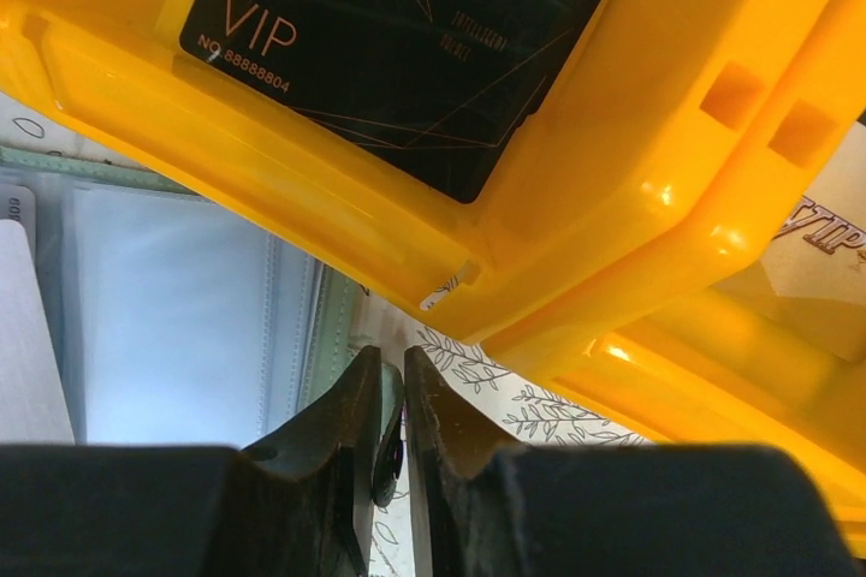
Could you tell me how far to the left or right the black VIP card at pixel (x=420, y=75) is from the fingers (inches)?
Right by 0.3 in
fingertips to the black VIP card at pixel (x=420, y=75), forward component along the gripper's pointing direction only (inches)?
Roughly 1.8 in
